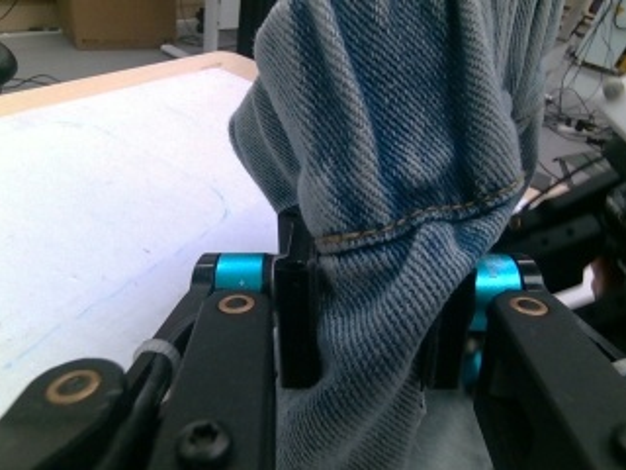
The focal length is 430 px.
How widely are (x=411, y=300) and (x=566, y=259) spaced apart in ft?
0.41

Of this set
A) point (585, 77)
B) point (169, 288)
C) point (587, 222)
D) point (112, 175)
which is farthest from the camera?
point (585, 77)

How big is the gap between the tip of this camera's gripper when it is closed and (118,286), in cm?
15.5

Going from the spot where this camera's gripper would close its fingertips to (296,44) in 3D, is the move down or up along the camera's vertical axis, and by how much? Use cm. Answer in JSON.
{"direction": "up", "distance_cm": 4.1}

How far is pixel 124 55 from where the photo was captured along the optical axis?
222.1 cm

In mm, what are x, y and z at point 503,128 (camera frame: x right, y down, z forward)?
(35, -20, 78)

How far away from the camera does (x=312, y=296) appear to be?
3.55 inches

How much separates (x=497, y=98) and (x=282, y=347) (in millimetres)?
66

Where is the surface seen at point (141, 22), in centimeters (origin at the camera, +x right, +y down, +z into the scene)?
(-92.6, -114.9, 229.6)

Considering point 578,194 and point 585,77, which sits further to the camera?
point 585,77

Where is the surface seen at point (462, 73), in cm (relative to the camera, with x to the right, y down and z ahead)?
(2.7, -2.9, 7.6)

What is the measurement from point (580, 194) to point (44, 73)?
7.427ft

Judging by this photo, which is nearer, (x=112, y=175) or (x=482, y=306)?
(x=482, y=306)

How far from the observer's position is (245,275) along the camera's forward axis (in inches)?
3.64

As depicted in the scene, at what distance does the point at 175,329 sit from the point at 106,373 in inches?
0.68

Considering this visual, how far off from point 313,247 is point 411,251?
0.02m

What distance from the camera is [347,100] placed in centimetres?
7.6

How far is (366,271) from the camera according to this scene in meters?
0.08

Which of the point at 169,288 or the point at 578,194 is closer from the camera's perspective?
the point at 578,194

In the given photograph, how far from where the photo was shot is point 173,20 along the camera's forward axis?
240.3 cm

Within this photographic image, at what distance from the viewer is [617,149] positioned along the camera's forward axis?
13.8 centimetres

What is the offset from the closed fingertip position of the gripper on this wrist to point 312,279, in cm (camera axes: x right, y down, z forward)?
(-1.1, 0.2, -2.4)

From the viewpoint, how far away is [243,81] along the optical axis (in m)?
0.48

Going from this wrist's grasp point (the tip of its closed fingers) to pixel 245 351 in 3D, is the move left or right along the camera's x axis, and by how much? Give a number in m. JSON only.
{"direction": "left", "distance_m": 0.022}

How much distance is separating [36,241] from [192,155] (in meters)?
0.13

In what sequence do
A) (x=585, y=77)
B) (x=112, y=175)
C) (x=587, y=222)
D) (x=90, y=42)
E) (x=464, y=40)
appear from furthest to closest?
(x=585, y=77)
(x=90, y=42)
(x=112, y=175)
(x=587, y=222)
(x=464, y=40)

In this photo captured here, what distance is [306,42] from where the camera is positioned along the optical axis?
7.5 centimetres
